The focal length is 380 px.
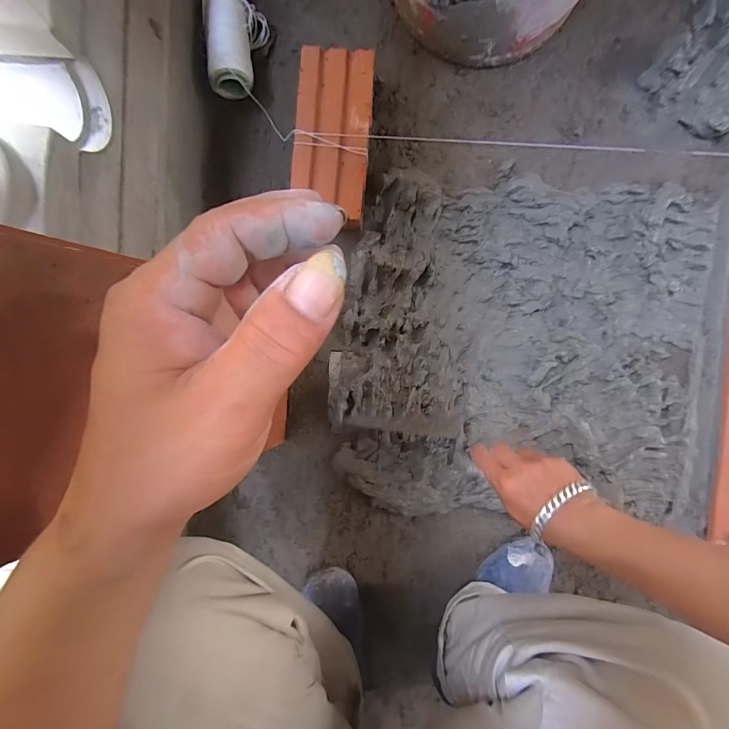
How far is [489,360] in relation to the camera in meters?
0.531

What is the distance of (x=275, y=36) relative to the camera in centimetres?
52.1

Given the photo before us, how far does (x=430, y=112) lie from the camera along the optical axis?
52.2 centimetres

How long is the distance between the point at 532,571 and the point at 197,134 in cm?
74.7

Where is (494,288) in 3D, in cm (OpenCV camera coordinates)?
(18.2, -10.5, 53.4)

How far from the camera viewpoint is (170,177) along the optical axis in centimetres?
45.4

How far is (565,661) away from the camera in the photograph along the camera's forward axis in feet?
0.795

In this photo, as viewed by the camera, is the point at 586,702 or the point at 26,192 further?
the point at 26,192

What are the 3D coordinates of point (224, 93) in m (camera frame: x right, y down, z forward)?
(-0.185, -0.355, 0.501)

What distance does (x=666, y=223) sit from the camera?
517 mm

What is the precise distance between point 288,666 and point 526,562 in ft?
1.235

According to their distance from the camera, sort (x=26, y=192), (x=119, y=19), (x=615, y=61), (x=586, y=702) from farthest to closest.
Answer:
(x=615, y=61) > (x=119, y=19) > (x=26, y=192) > (x=586, y=702)

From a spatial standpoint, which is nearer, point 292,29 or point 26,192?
point 26,192

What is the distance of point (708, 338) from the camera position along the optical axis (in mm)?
529

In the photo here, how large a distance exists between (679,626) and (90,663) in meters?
0.320

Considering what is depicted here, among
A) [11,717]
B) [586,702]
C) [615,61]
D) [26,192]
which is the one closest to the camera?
[11,717]

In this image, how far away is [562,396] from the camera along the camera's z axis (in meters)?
0.527

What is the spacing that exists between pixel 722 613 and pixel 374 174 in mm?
571

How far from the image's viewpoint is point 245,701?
230mm

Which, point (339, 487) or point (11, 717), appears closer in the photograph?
point (11, 717)

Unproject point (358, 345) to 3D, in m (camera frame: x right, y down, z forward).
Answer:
(-0.009, -0.026, 0.536)

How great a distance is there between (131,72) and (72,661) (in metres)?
0.500

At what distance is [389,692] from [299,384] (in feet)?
1.606
